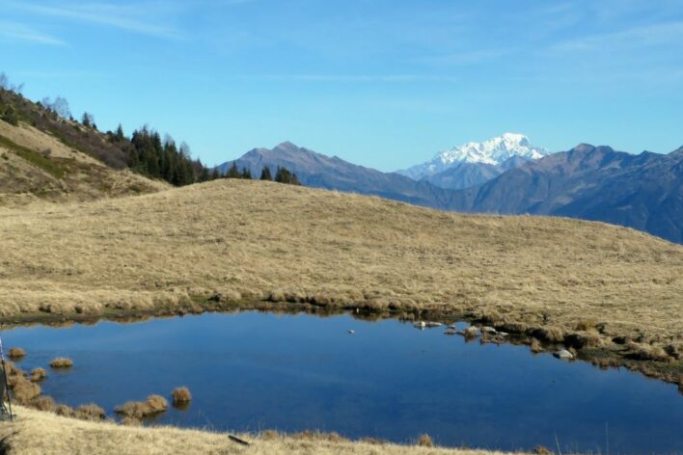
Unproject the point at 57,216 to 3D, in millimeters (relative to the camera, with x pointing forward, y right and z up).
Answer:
(74210, -32600, 1262)

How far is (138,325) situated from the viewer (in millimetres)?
40714

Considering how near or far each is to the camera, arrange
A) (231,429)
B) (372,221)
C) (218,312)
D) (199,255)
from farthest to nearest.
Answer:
(372,221)
(199,255)
(218,312)
(231,429)

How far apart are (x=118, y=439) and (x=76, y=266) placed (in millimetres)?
43059

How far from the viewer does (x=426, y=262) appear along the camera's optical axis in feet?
215

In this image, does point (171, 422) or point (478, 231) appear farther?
point (478, 231)

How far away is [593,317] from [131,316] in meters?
30.1

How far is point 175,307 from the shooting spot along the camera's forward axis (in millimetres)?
45747

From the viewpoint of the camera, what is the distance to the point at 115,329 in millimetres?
39223

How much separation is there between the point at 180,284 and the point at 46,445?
3912 cm

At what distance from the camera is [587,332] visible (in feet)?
128

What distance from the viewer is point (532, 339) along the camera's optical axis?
1547 inches

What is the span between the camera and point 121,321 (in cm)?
4141

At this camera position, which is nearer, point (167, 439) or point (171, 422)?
point (167, 439)

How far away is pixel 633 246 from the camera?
78.2 m

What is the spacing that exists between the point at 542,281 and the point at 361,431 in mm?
38148

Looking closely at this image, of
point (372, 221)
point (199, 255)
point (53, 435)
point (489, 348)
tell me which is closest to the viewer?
point (53, 435)

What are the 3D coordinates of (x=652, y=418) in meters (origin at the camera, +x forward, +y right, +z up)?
(26.17, 12.21, -7.56)

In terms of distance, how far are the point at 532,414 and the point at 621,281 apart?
1412 inches

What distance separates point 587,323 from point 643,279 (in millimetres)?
21644

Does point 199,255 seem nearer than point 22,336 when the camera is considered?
No

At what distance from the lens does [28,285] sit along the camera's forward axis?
47.3 m

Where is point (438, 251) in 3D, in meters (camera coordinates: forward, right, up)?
(70.70, 10.27, -2.58)
